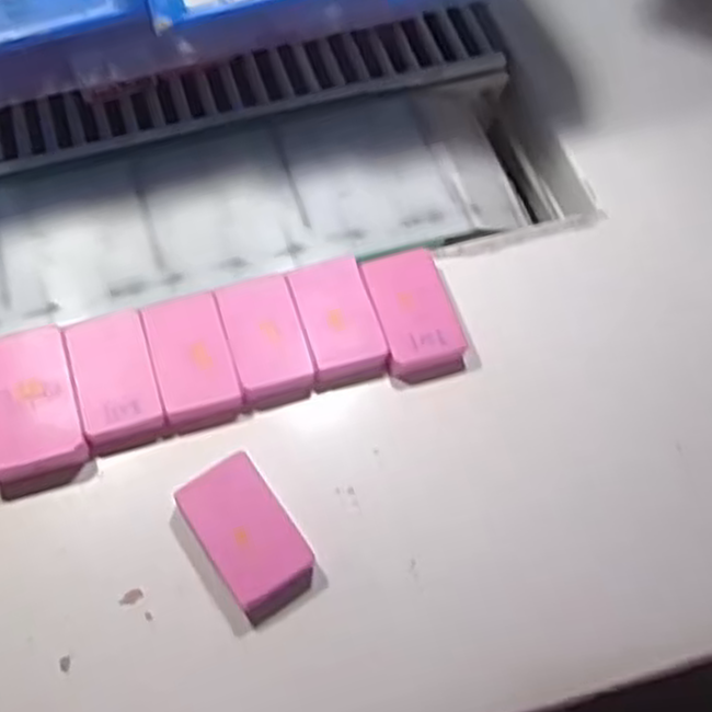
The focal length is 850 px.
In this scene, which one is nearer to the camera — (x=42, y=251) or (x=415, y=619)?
(x=415, y=619)

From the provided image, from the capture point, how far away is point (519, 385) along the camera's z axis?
508 mm

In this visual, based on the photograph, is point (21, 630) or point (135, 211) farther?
point (135, 211)

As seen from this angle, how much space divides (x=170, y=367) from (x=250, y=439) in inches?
2.37

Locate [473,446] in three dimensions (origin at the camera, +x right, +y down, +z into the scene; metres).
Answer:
(0.064, 0.050, 0.488)

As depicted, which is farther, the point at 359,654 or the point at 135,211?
the point at 135,211

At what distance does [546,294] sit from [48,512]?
0.316 m

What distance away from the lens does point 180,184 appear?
0.532 metres

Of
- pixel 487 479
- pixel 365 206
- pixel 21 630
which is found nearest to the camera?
pixel 21 630

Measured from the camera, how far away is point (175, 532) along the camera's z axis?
44.8cm

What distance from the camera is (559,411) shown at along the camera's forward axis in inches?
19.87

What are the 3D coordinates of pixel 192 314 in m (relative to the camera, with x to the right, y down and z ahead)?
(-0.094, -0.024, 0.482)

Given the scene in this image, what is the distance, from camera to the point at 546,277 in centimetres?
53.5

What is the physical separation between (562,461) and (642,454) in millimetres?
45

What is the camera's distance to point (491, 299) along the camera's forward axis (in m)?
0.523

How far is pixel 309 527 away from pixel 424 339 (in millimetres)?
123

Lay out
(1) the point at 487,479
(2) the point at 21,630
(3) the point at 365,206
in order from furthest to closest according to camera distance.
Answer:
1. (3) the point at 365,206
2. (1) the point at 487,479
3. (2) the point at 21,630

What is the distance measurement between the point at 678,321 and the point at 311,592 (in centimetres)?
27.4

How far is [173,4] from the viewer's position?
0.414m

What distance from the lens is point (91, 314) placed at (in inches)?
19.11

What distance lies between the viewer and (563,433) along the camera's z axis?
499 millimetres

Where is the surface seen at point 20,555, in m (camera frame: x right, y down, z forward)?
(-0.177, 0.106, 0.438)

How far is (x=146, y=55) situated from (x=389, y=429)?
0.248 meters
